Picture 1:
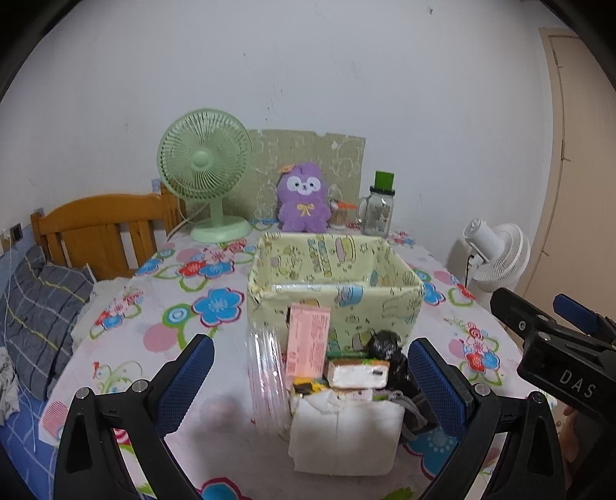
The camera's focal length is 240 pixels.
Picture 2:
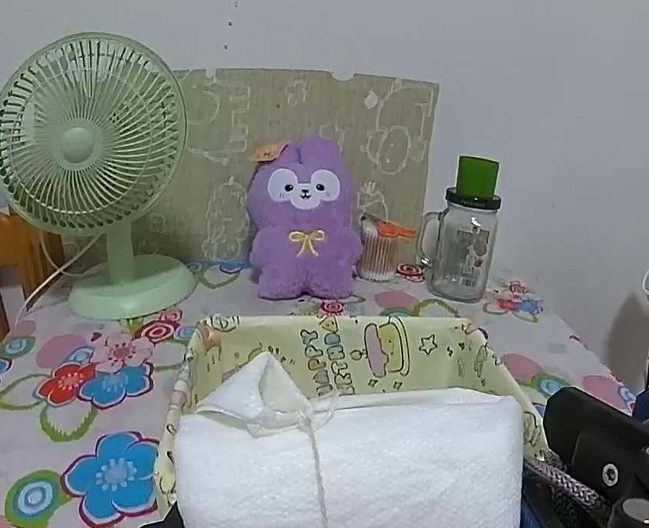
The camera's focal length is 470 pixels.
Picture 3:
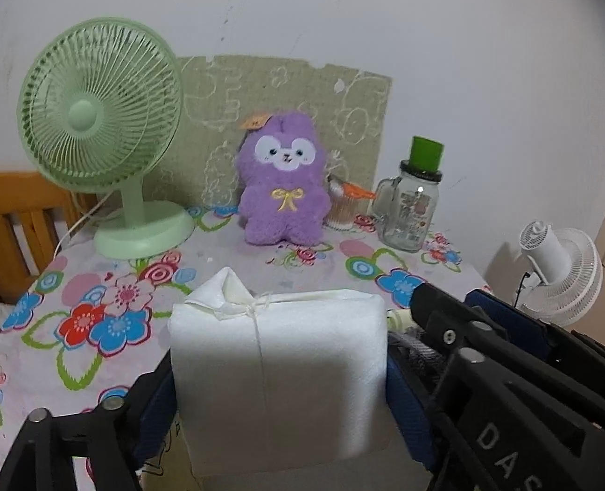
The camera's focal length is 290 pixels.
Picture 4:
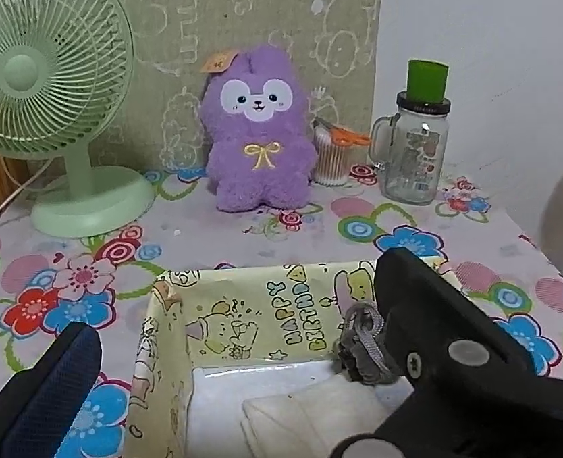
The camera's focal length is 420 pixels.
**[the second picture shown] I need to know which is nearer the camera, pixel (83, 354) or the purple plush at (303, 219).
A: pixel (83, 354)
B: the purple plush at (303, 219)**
A

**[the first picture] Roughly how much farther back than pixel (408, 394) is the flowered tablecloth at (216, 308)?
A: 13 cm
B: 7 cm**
A

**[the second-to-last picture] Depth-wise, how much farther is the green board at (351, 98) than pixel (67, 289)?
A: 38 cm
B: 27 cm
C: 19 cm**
C

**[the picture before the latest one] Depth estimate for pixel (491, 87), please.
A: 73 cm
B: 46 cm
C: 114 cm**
B

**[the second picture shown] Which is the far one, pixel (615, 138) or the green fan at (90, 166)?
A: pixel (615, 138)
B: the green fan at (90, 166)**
A

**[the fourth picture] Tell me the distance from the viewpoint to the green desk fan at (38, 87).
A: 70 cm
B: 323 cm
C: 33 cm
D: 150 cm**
C

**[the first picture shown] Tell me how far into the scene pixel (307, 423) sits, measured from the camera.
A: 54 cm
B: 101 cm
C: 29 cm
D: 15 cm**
D

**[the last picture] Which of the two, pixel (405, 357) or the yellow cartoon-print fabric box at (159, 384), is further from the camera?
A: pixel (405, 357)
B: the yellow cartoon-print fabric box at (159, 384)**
B

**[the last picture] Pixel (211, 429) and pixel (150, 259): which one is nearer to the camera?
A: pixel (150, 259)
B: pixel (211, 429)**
B

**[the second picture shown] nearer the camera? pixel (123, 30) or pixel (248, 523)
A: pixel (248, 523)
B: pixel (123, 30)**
A

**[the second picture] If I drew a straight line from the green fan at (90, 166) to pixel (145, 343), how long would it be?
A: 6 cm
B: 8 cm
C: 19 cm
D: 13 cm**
C

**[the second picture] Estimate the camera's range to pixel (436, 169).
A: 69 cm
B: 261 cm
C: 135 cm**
A

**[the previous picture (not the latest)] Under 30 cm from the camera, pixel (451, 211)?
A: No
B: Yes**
A

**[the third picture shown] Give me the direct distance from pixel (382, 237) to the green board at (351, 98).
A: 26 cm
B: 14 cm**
A

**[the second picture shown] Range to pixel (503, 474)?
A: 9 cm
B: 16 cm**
A

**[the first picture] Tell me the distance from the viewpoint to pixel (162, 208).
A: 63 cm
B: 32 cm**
A

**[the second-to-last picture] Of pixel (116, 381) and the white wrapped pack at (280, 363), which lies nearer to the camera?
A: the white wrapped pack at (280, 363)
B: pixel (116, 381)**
A

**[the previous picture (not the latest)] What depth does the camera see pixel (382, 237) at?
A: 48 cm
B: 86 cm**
A

